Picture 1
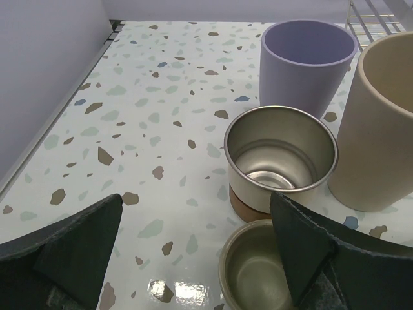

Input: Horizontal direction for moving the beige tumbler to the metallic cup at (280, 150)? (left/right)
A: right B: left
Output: B
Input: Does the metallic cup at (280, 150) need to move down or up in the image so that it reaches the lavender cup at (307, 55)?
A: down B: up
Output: B
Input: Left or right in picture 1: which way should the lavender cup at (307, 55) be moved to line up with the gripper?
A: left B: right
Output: A
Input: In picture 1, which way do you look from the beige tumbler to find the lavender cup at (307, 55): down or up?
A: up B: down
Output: A
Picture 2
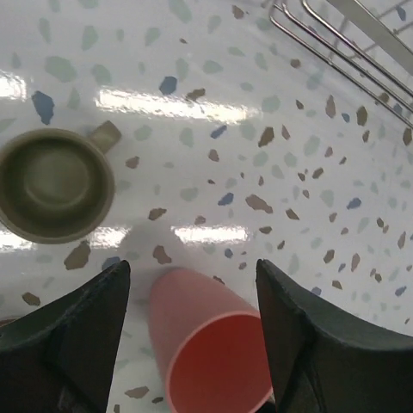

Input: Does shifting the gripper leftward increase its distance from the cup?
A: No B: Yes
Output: A
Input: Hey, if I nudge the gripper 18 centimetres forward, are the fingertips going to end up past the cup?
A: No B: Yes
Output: B
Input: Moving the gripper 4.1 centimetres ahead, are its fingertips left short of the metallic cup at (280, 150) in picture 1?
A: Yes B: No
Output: A
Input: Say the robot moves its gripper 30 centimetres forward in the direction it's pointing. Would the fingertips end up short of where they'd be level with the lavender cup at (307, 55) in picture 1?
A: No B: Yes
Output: A
